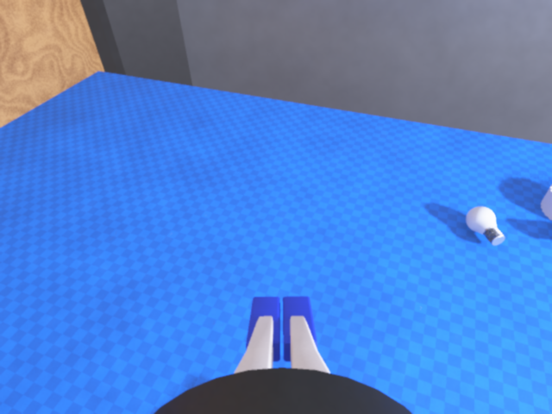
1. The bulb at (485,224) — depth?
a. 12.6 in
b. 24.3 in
a. 12.6 in
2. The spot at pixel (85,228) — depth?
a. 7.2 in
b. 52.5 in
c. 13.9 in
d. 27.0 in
c. 13.9 in
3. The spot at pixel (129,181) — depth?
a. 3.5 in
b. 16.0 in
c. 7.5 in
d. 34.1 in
b. 16.0 in
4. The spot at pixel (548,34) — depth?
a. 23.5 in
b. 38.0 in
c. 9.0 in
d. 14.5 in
a. 23.5 in
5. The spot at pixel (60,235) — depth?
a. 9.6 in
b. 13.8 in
b. 13.8 in
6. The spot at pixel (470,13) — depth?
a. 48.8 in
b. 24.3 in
b. 24.3 in
